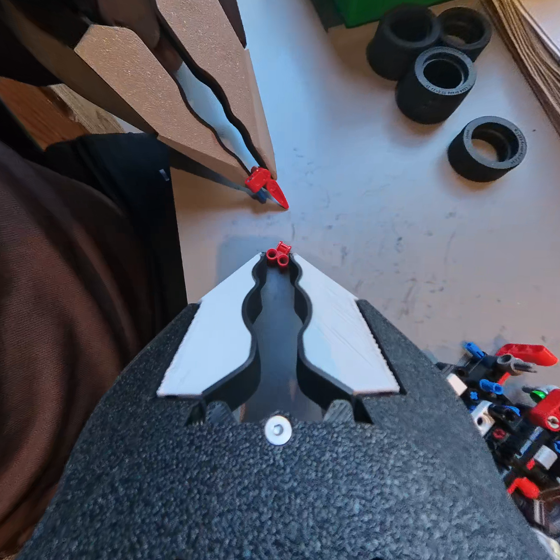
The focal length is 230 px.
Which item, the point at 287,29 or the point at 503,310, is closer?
the point at 503,310

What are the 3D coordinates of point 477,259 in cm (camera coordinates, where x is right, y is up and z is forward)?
(13.0, 1.3, 15.5)

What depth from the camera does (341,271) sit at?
6.06 inches

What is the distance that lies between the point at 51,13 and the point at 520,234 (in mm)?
273

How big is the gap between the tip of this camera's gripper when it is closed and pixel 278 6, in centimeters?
22.4

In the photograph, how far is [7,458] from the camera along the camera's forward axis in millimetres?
126

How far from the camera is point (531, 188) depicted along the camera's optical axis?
0.165 m

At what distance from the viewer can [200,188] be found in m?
0.166

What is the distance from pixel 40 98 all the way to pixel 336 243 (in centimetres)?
81.1

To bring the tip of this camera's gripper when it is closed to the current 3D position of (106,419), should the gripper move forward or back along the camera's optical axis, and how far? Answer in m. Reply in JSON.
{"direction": "back", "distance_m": 0.096}

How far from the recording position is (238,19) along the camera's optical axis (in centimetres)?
11.0

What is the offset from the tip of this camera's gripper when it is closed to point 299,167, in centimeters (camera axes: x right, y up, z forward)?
(1.5, 6.7, 1.7)

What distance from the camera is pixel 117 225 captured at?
215 millimetres

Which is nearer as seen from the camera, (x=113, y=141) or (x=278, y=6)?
(x=278, y=6)

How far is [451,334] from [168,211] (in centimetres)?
29.0

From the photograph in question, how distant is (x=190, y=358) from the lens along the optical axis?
0.236 ft

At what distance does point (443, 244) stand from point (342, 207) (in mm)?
72

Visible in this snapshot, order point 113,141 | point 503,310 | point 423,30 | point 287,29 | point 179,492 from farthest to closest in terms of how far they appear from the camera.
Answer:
point 113,141
point 287,29
point 423,30
point 503,310
point 179,492

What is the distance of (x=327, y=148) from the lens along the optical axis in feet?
0.566

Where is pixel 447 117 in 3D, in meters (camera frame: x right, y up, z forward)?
(0.124, 0.120, 0.174)

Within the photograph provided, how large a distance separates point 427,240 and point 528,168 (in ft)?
0.316

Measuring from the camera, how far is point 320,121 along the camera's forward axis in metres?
0.177

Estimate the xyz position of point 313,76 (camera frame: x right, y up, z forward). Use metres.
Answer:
(0.026, 0.161, 0.186)

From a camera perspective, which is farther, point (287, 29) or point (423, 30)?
point (287, 29)

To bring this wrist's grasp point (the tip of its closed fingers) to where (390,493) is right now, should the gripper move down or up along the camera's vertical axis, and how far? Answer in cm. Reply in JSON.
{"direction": "down", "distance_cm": 5.3}

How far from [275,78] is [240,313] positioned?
0.646ft

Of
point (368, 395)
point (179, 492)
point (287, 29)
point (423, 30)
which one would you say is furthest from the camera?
point (287, 29)
